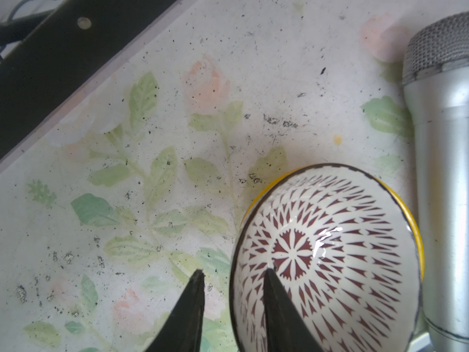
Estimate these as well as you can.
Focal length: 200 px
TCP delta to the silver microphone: Right: 140 millimeters, up: 89 millimeters, forward: 77 millimeters
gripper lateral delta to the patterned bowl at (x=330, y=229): Right: 71 millimeters
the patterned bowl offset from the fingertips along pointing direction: 47 millimeters
